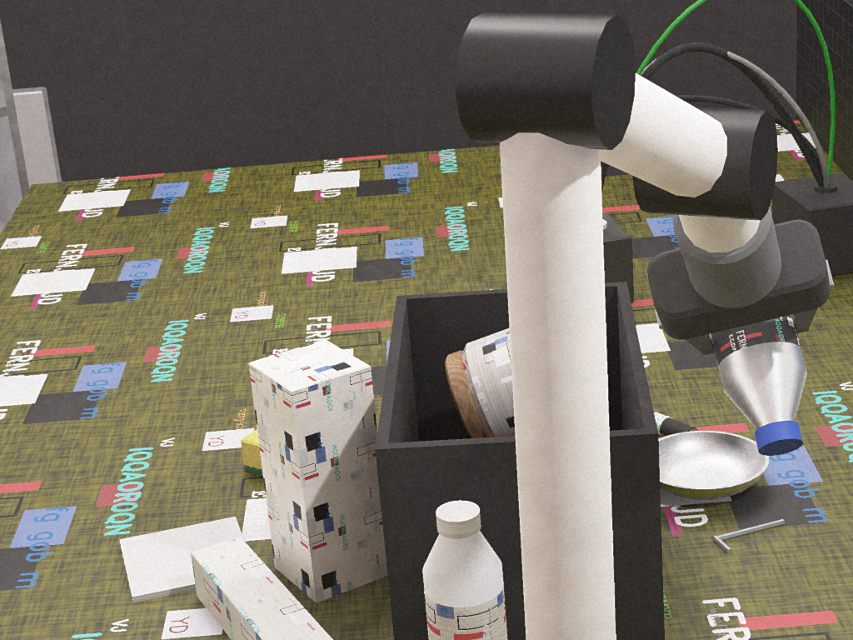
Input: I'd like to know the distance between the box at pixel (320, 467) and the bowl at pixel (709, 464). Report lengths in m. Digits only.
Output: 0.38
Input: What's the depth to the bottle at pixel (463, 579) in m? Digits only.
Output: 1.16
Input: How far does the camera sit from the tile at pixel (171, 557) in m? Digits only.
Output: 1.42
